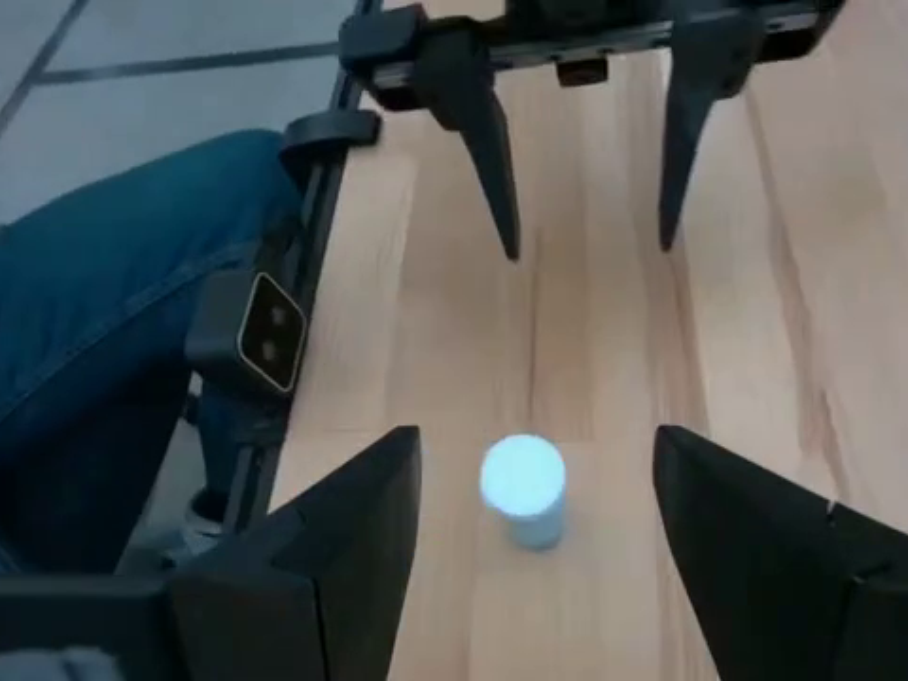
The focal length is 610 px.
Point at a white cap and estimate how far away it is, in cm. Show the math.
Location: (523, 475)
Edge pixels: (481, 477), (564, 477)
Apparent span = 564 - 481 = 83 px
Real span ≈ 2.6 cm
Depth = focal length * real span / apparent span = 610 * 2.6 / 83 = 19.1 cm
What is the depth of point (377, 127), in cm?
36.5
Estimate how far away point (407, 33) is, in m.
0.226
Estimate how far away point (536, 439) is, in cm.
19.3
